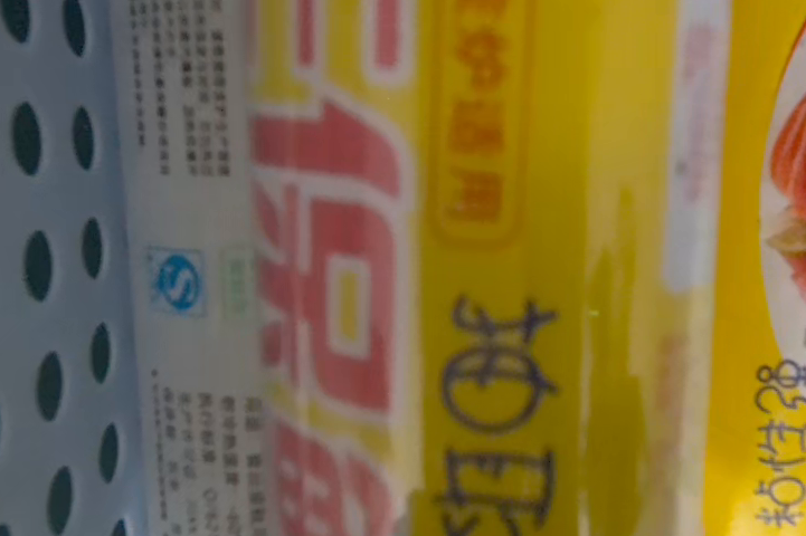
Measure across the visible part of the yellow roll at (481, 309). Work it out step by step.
Physical span ≈ 3.7 cm
Opposite edges: (261, 309), (704, 309)
Span in pixels = 704 - 261 = 443 px
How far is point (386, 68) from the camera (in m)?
0.056
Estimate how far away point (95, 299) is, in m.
0.100
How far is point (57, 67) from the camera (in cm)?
9.2
